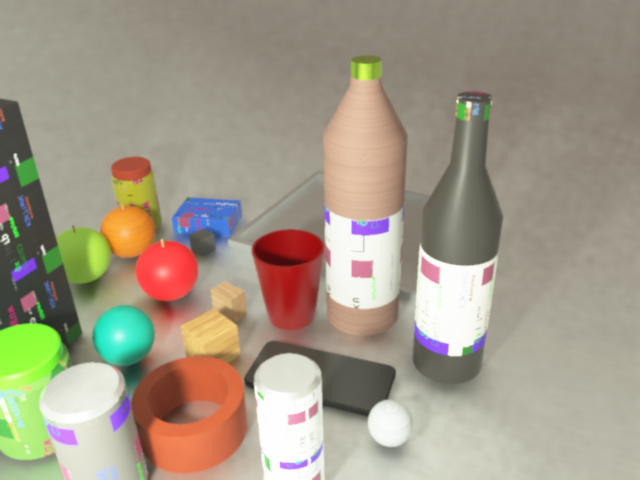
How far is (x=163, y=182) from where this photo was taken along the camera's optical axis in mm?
1108

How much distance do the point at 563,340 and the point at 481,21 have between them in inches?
63.90

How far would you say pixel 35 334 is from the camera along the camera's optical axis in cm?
59.4

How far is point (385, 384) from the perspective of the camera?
66.3 centimetres

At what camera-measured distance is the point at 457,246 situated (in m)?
0.585

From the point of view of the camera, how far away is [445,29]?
2012 mm

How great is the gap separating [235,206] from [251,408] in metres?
0.392

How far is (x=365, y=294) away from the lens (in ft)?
2.337

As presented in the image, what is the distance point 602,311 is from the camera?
0.772 metres

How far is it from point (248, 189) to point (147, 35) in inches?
47.15

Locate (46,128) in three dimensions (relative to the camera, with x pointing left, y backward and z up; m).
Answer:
(0.581, -1.346, 0.237)

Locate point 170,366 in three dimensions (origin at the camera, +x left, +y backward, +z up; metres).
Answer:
(0.150, -0.636, -0.127)

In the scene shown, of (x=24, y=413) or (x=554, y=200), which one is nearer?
(x=24, y=413)

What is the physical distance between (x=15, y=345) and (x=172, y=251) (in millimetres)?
237

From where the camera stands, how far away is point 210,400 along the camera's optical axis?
0.658 meters

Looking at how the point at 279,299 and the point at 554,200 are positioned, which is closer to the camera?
the point at 279,299

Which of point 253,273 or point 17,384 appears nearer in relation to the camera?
point 17,384

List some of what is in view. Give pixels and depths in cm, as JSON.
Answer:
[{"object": "bottle", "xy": [458, 254], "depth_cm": 58.9}, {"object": "can", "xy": [92, 424], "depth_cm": 49.0}]
